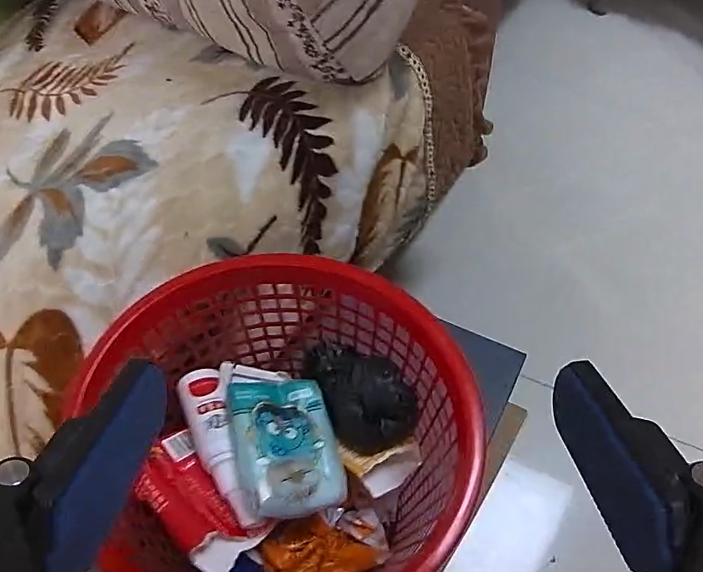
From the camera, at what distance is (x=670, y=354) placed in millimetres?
708

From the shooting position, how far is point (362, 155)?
0.418 meters

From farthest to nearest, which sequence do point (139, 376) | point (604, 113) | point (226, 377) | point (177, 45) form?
point (604, 113) → point (177, 45) → point (226, 377) → point (139, 376)

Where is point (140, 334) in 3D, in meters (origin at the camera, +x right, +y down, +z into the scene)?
(-0.119, 0.030, 0.279)

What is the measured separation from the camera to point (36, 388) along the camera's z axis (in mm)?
263

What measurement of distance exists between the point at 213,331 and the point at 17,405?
13.3 cm

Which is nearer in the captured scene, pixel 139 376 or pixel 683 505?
pixel 683 505

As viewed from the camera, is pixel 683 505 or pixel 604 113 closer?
pixel 683 505

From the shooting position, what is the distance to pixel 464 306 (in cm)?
79.6

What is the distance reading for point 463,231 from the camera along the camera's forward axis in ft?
2.910

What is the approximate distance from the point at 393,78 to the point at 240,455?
34.1 cm

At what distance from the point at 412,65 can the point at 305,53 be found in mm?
132

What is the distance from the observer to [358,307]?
298 mm

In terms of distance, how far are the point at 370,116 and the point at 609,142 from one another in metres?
0.835

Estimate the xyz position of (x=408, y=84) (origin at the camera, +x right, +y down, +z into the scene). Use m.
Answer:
(0.053, -0.185, 0.455)

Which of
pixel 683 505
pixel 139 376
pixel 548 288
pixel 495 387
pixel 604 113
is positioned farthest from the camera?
pixel 604 113

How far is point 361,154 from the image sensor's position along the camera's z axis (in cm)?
41.6

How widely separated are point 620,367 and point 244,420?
634 millimetres

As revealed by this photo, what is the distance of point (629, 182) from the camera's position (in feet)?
3.086

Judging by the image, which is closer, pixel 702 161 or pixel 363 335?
pixel 363 335

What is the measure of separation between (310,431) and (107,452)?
205mm

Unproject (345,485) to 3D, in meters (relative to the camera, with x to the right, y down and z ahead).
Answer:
(-0.004, 0.109, 0.271)

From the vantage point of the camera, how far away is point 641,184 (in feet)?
3.068
